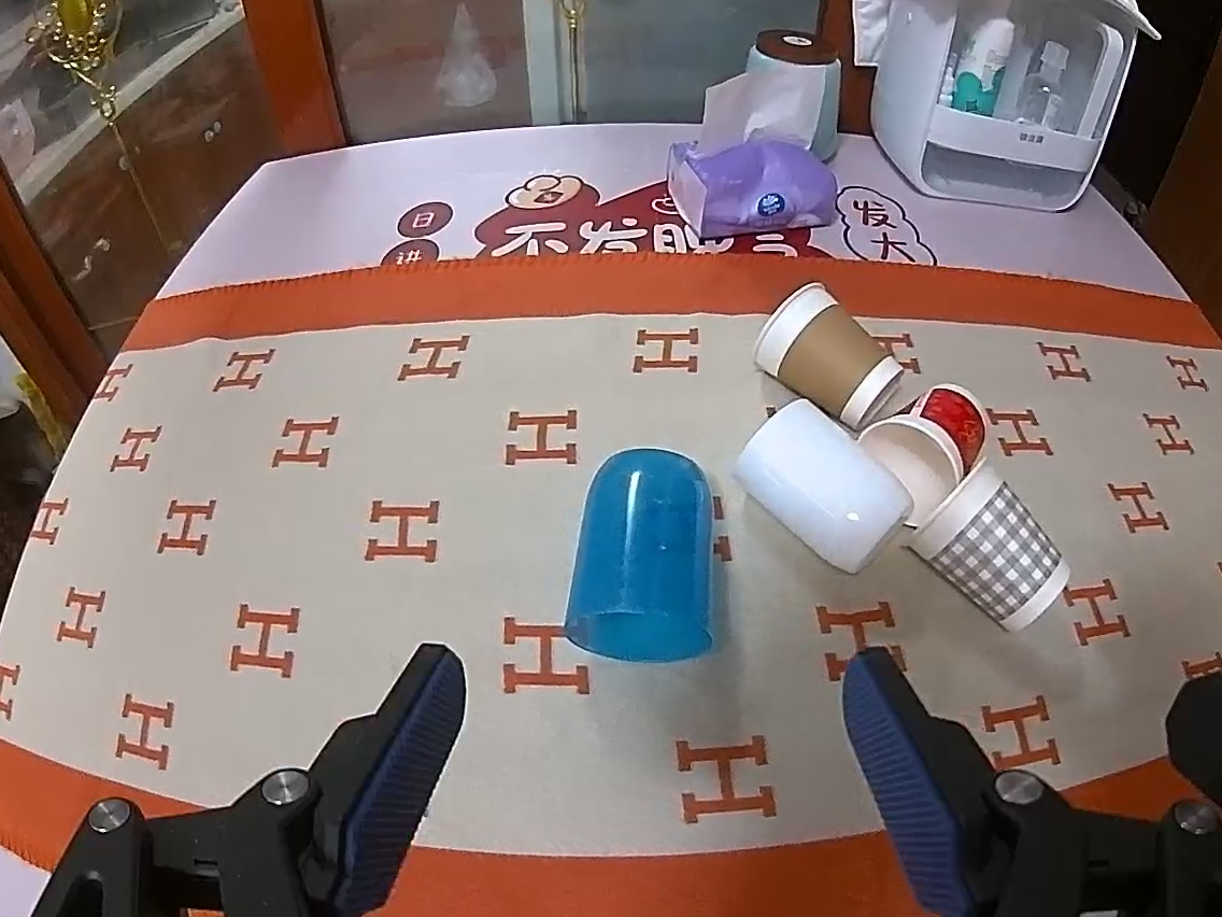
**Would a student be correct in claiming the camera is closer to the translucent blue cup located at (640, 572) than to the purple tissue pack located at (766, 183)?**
yes

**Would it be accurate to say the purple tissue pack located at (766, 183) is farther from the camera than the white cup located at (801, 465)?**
yes

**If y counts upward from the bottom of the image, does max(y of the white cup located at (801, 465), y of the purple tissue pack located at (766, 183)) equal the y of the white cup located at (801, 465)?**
no

